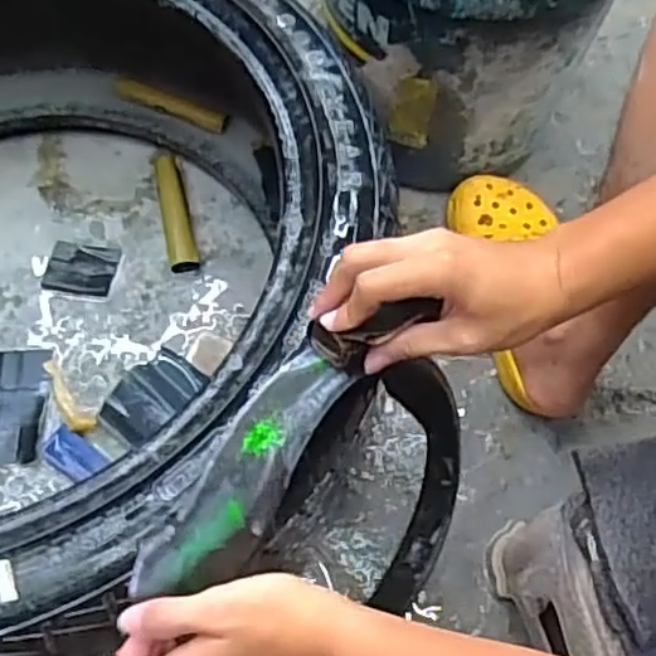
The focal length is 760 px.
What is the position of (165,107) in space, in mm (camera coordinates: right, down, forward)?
(-187, -252, 854)

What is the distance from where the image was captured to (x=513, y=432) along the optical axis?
2.415 feet

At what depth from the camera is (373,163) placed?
57.1cm

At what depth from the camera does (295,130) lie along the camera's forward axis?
58.3 cm

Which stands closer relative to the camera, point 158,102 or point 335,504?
point 335,504

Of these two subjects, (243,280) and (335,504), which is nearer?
(335,504)

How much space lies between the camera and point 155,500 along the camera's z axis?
0.44 metres

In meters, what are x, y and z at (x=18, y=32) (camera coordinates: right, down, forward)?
(-0.330, -0.314, 0.783)

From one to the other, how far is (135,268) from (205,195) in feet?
0.40

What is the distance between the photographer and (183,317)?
77.2 cm

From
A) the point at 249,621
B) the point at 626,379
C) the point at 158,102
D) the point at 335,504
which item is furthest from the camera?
the point at 158,102

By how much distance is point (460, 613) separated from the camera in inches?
26.19

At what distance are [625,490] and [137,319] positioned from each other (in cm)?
48.9

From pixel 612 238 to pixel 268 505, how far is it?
9.07 inches

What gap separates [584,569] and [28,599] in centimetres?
34.1

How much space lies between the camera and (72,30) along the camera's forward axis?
777 millimetres

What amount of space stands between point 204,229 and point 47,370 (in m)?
0.22

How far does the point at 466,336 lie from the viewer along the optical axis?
41.7 centimetres

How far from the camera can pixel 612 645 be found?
0.48 meters

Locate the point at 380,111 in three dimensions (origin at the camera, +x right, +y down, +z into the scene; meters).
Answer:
(0.051, -0.217, 0.758)

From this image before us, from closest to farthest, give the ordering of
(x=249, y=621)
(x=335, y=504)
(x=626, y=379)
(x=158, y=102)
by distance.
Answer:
(x=249, y=621) → (x=335, y=504) → (x=626, y=379) → (x=158, y=102)

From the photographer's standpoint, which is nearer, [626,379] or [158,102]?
[626,379]

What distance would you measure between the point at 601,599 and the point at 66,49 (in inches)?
29.75
